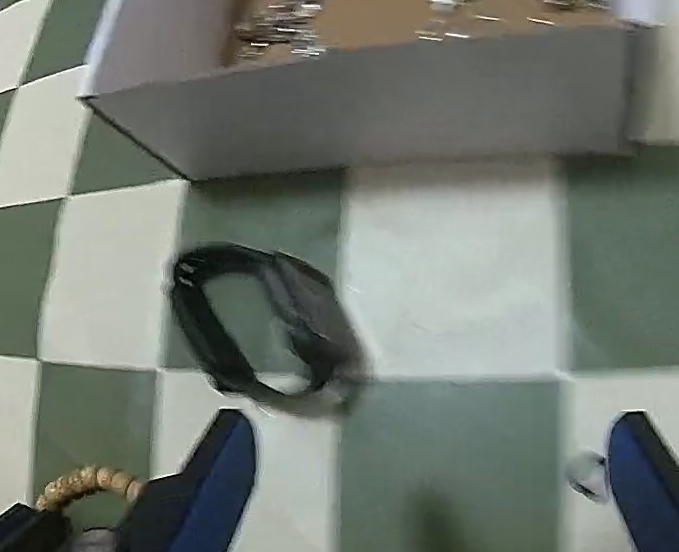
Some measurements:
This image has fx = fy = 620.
Along the viewing direction, how far away is the surface at <661, 540>?
A. 1.9 inches B. 2.8 inches C. 4.2 inches
Answer: B
Along the viewing direction, how far away is the surface at <68, 171>?
A. 11.4 inches B. 6.3 inches C. 20.6 inches
Answer: A
Along the viewing direction, how far away is the surface at <482, 128>?
A. 7.5 inches B. 16.8 inches C. 11.2 inches D. 25.2 inches
Answer: A
Along the viewing direction, how far away is the surface at <48, 428>?
A. 9.9 inches B. 5.4 inches C. 3.0 inches D. 18.1 inches
Answer: A
Along the viewing direction, how far away is the surface at <308, 85>?
A. 7.0 inches B. 2.2 inches C. 1.2 inches D. 3.9 inches
Answer: A
Along the viewing direction, how far away is the surface at <393, 419>?
A. 30.4 inches B. 15.4 inches C. 7.8 inches
Answer: C
